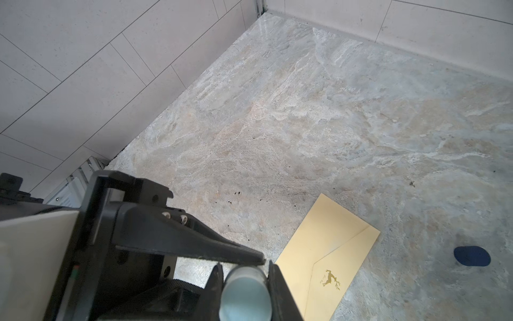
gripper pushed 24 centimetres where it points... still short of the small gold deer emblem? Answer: No
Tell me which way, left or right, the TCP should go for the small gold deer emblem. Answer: Right
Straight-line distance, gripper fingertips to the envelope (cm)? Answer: About 26.7 centimetres
